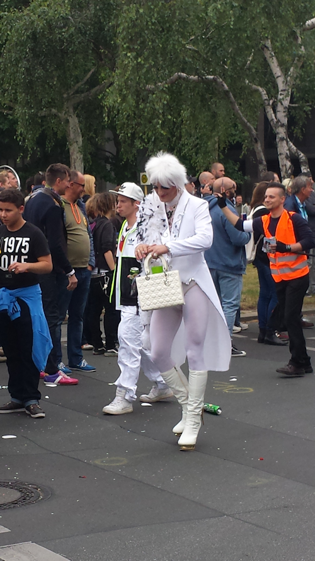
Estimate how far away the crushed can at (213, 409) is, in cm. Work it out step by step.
Edge pixels: (203, 406), (221, 411)
True size ~ 15.5 cm
Apparent size = sqrt((221 - 203)**2 + (411 - 406)**2) = 19 px
Focal length ~ 840 px
Distance = focal length * true size / apparent size = 840 * 15.5 / 19 = 685.3 cm
